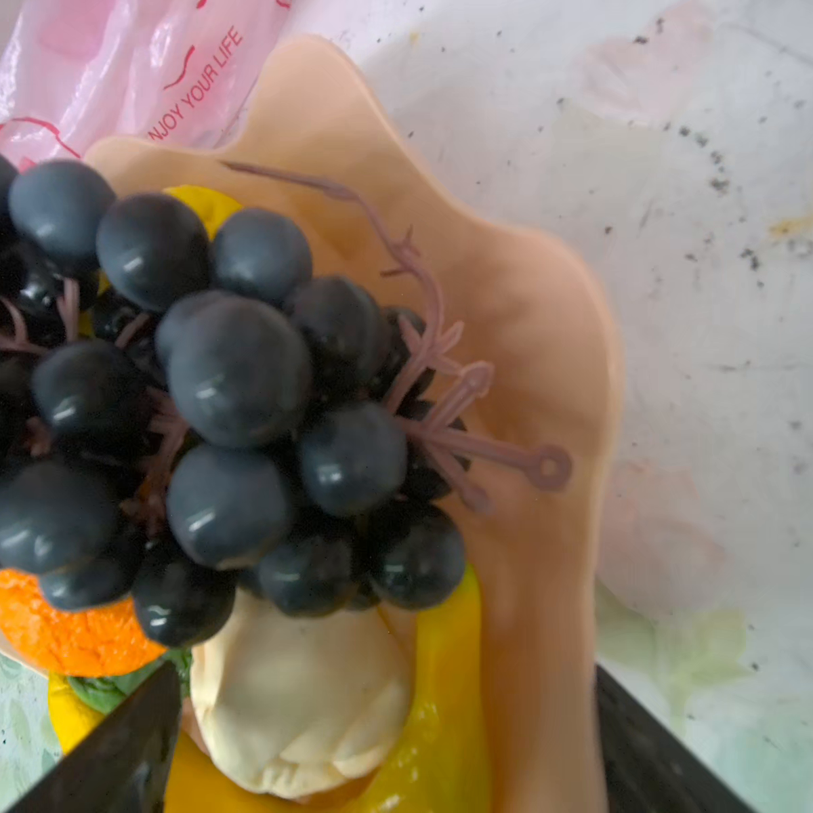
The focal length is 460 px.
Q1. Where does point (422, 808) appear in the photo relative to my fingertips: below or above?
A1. Point (422, 808) appears below the fingertips in the photo.

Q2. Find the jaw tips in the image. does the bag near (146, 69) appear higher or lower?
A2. The bag near (146, 69) is higher in the image.

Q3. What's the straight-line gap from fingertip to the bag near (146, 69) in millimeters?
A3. About 226 mm from the bag near (146, 69).

